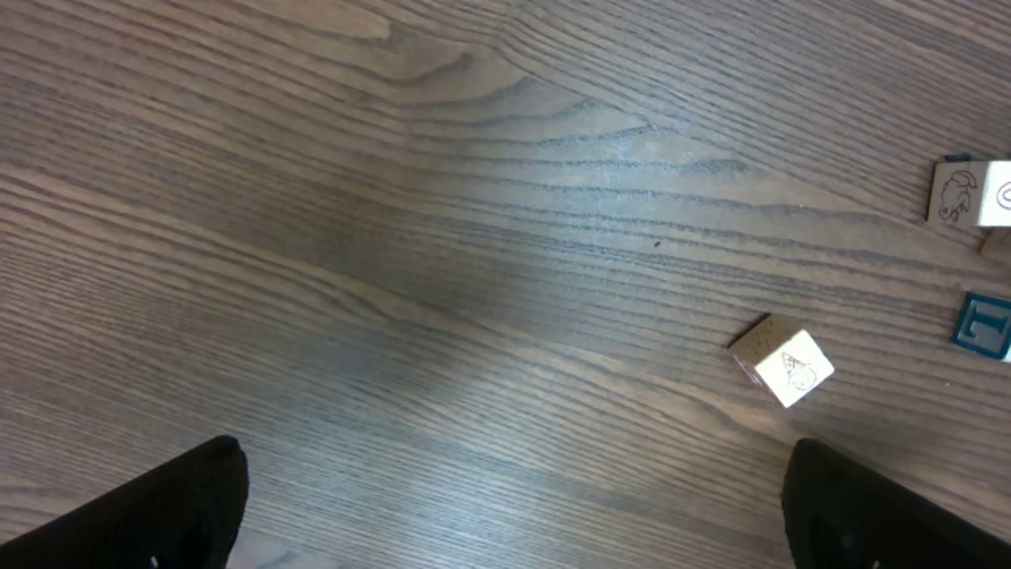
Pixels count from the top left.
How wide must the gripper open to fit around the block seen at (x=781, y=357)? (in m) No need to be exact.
0.03

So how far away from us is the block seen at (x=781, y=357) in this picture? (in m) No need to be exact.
0.25

